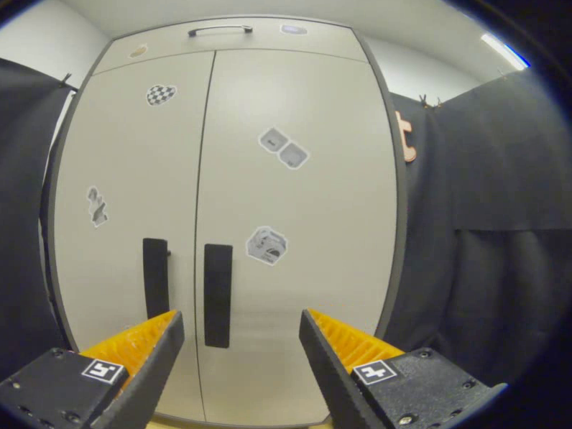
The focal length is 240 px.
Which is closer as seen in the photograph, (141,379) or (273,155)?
(141,379)

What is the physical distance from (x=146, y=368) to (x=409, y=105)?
4.448ft

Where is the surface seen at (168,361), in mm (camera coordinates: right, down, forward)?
(-61, 95, 93)

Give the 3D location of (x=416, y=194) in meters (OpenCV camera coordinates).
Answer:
(0.572, -0.103, 0.888)

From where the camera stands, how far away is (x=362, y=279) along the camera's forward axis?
0.276 metres

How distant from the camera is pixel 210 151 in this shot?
0.261 metres

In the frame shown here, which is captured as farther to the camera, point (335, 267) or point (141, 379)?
point (335, 267)

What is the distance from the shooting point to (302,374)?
10.47 inches

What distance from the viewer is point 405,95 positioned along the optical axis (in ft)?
3.251

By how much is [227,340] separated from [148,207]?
21.5 cm

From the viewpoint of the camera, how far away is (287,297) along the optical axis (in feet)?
0.870

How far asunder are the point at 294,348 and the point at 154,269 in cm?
21.6

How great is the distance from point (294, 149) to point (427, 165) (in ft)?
3.070

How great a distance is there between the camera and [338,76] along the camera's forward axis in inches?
11.35

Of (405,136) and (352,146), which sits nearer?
(352,146)

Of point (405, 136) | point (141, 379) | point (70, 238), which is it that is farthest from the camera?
point (405, 136)

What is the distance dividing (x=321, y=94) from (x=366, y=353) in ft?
1.072

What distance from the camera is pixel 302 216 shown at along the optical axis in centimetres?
27.1

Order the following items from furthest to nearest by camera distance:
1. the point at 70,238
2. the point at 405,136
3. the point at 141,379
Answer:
the point at 405,136 > the point at 70,238 > the point at 141,379

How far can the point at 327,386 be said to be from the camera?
8.0 centimetres

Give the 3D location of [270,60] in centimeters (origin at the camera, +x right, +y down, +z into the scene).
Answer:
(-0.8, -26.5, 27.9)

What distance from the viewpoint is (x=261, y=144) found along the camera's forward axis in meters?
0.269

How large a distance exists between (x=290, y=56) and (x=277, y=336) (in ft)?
1.510
